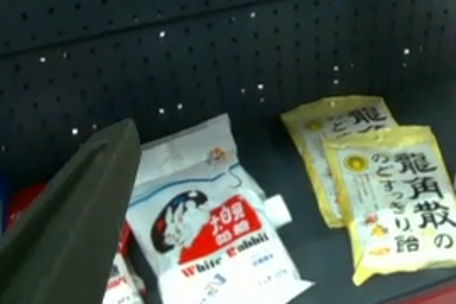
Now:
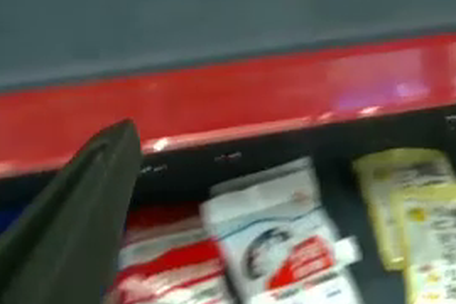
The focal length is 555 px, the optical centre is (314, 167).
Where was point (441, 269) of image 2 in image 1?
[389, 219]
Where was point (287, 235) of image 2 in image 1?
[205, 197]
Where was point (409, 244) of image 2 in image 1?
[351, 196]
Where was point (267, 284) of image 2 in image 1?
[182, 256]
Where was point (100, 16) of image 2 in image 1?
out of view
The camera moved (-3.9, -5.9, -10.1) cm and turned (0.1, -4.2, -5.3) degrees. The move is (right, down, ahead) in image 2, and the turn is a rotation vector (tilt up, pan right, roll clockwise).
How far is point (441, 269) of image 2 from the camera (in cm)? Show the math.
Match in image 1: (389, 219)
Lens distortion: small
With the camera's turn undone = (389, 219) rotated by (-0.1, 4.2, 5.3) degrees = (426, 229)
Shift in y = 229 - 269 = -40 px
Pixels from centre = 229 - 167 = 62 px
Depth = (focal length · move down - pixels from centre · move ahead) / shift = (555 · (-5.9) - 62 · (-10.1)) / (-40) = (-3274.5 - (-626.2)) / (-40) = -2648.3 / (-40) = 66.2 cm
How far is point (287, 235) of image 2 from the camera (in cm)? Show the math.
Match in image 1: (205, 197)
Lens distortion: small
With the camera's turn undone = (205, 197) rotated by (-0.1, 4.2, 5.3) degrees = (244, 189)
Shift in y = 189 - 235 = -46 px
Pixels from centre = 189 - 167 = 22 px
Depth = (focal length · move down - pixels from centre · move ahead) / shift = (555 · (-5.9) - 22 · (-10.1)) / (-46) = (-3274.5 - (-222.2)) / (-46) = -3052.3 / (-46) = 66.4 cm
